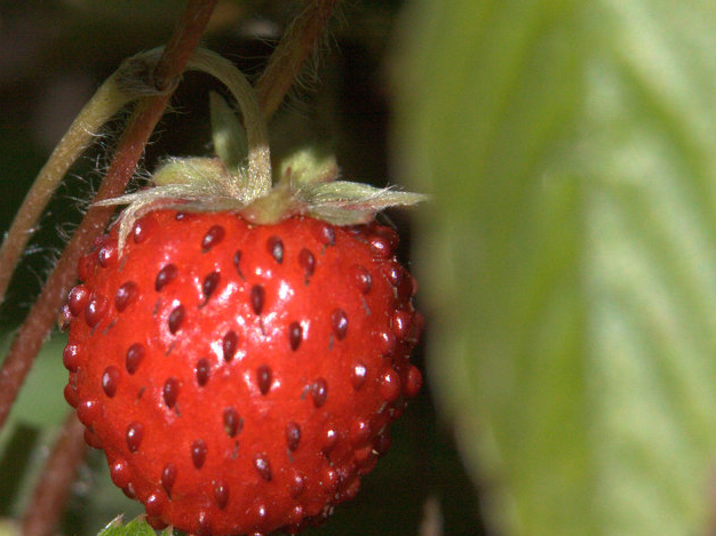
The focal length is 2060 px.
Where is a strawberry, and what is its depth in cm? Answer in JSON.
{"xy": [243, 345], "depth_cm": 7.2}
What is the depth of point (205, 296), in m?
0.072
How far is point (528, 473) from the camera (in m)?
0.053
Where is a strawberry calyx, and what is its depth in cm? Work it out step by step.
Position in the image: (254, 172)
Endpoints: (105, 201), (423, 199)
Span in pixels = √((423 - 105)² + (201 - 199)²) = 318 px
True span ≈ 1.2 cm
Depth = focal length × true span / span in pixels = 2060 × 1.2 / 318 = 7.8 cm
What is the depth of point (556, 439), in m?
0.053
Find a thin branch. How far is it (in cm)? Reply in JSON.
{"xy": [93, 218], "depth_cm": 7.8}
